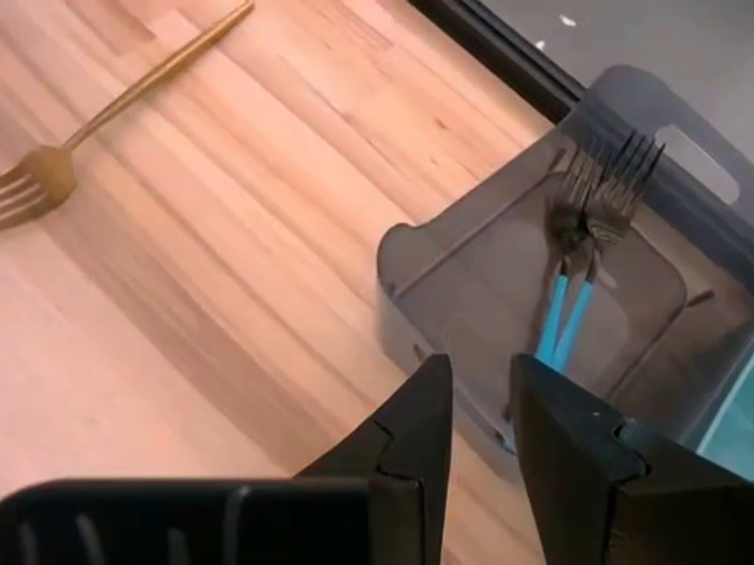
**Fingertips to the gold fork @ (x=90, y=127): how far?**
About 11.0 inches straight-line.

